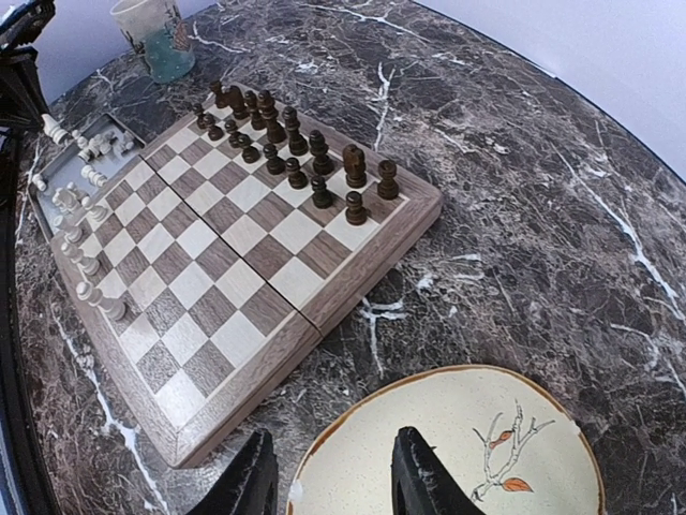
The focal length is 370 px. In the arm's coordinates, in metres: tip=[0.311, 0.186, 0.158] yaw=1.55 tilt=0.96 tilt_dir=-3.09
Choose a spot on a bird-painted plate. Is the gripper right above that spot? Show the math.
Bird-painted plate: pixel (512, 450)
Spot straight below the gripper: (359, 444)
Offset right in the image ≈ 0.098 m
Offset up in the image ≈ -0.014 m
Image right, in the arm's axes = (cos(yaw), sin(yaw)) = (cos(1.55), sin(1.55)) = (0.021, 1.000)
Image up, in the arm's axes = (-sin(yaw), cos(yaw)) = (-1.000, 0.021)
Move = offset right × image right + offset up × image up = 0.098 × (0.021, 1.000) + (-0.014) × (-1.000, 0.021) = (0.016, 0.098) m
New position = tip + move = (0.311, 0.186) + (0.016, 0.098) = (0.327, 0.284) m
Length of the move = √(0.016² + 0.098²) = 0.099 m
Lined up (within 0.02 m)? 0.099 ≥ 0.02, so no
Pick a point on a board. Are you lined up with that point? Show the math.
Board: pixel (234, 274)
Spot straight below the gripper: (359, 444)
Offset right in the image ≈ -0.089 m
Offset up in the image ≈ 0.119 m
Image right, in the arm's axes = (cos(yaw), sin(yaw)) = (cos(1.55), sin(1.55)) = (0.021, 1.000)
Image up, in the arm's axes = (-sin(yaw), cos(yaw)) = (-1.000, 0.021)
Move = offset right × image right + offset up × image up = -0.089 × (0.021, 1.000) + 0.119 × (-1.000, 0.021) = (-0.121, -0.087) m
New position = tip + move = (0.311, 0.186) + (-0.121, -0.087) = (0.190, 0.099) m
Length of the move = √((-0.121)² + (-0.087)²) = 0.149 m
Lined up (within 0.02 m)? 0.149 ≥ 0.02, so no
